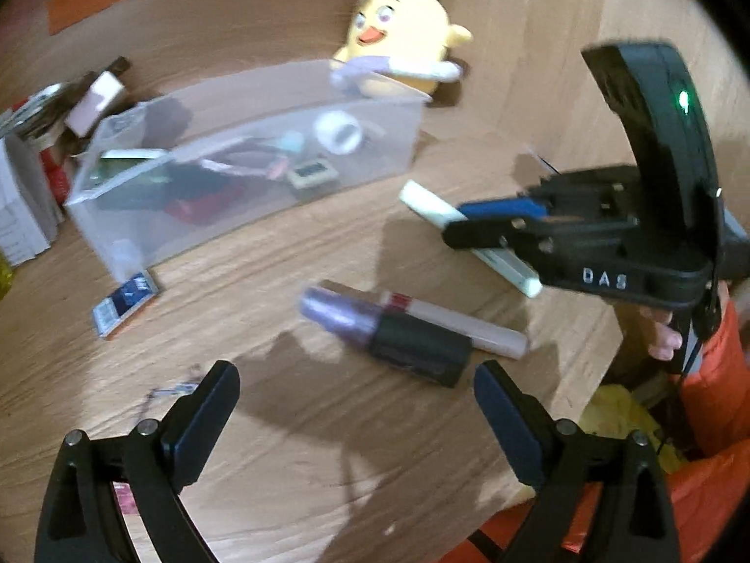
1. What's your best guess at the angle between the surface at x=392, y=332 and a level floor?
12°
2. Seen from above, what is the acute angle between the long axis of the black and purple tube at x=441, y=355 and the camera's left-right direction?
23°
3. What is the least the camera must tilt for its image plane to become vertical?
52°
